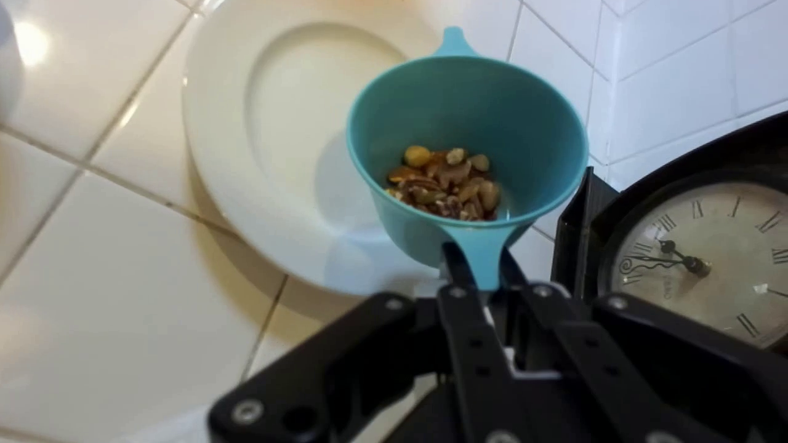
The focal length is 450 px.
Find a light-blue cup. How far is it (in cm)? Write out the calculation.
Position in the image: (486, 104)
Endpoints: (390, 237), (526, 71)
Apparent size = √((526 - 390)² + (237 - 71)²) = 215 px
True size ≈ 9.4 cm
Depth = focal length × true size / apparent size = 450 × 9.4 / 215 = 19.7 cm
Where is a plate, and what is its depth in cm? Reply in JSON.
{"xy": [295, 92], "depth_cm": 28.1}
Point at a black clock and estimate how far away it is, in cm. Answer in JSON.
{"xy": [707, 265], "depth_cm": 28.5}
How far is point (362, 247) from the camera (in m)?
0.272
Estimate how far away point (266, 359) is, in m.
0.243
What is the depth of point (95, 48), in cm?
23.3
